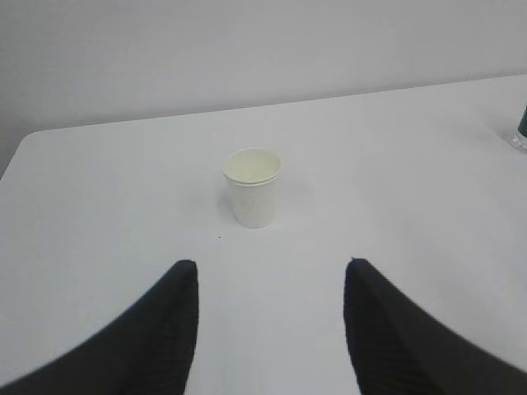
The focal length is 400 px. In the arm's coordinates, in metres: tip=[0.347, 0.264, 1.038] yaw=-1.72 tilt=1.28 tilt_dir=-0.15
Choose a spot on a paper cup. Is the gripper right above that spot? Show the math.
Paper cup: at (253, 187)
Where the gripper would land: below the picture
Error right in the picture ≈ -0.015 m
Error up in the picture ≈ 0.303 m
Picture right, in the arm's axes = (cos(yaw), sin(yaw)) = (cos(-1.72), sin(-1.72)) = (-0.149, -0.989)
Picture up, in the arm's axes = (-sin(yaw), cos(yaw)) = (0.989, -0.149)
Move = error right × picture right + error up × picture up = -0.015 × (-0.149, -0.989) + 0.303 × (0.989, -0.149) = (0.302, -0.030) m
Goal = tip + move = (0.347, 0.264) + (0.302, -0.030) = (0.649, 0.234) m
Distance to move = √(0.302² + (-0.030)²) = 0.303 m
Lined up (within 0.02 m)? 0.303 ≥ 0.02, so no
